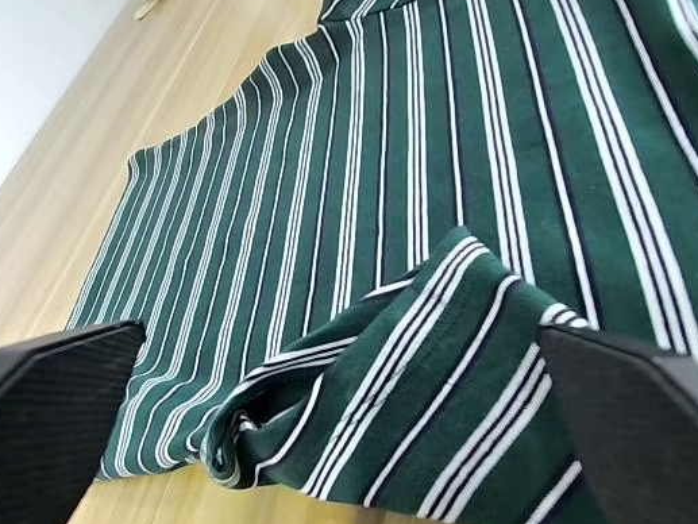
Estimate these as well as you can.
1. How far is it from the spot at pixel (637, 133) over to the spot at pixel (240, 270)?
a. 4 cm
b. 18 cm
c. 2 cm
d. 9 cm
b. 18 cm
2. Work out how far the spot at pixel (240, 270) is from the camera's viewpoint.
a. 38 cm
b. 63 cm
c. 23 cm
c. 23 cm
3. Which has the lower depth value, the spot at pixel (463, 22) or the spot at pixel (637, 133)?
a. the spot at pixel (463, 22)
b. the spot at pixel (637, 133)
b. the spot at pixel (637, 133)
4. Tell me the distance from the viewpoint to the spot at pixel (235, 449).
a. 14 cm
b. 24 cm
a. 14 cm
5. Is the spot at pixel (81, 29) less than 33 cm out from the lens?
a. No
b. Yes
a. No
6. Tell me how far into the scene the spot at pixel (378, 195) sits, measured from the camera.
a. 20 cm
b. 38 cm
a. 20 cm
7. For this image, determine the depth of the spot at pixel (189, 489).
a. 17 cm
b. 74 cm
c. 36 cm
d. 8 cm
a. 17 cm
